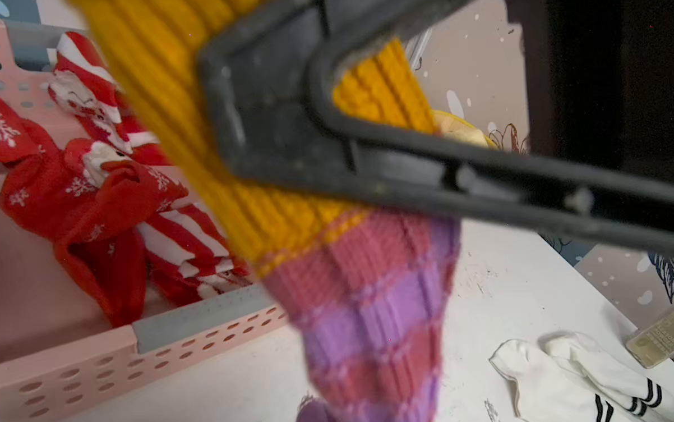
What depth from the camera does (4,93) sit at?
1.226 feet

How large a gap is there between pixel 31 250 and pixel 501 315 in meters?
0.445

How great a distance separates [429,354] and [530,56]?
0.060 m

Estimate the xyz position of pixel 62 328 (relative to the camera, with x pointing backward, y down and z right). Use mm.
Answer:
(-275, 75, -179)

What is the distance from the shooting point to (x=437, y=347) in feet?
0.202

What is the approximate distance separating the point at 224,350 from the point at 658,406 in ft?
1.551

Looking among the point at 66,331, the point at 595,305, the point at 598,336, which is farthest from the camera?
the point at 595,305

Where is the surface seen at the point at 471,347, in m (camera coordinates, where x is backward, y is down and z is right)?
(-0.377, 0.137, 0.146)

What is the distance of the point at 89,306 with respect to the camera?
0.291 m

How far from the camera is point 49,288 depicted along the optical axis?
292 millimetres

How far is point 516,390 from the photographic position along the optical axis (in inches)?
13.99

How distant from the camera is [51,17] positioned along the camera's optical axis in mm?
472

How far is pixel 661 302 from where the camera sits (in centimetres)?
54.3

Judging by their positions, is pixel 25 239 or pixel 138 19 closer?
pixel 138 19

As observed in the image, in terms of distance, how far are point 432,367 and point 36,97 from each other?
441mm

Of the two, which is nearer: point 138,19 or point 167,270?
point 138,19

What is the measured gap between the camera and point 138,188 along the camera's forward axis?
0.291 metres

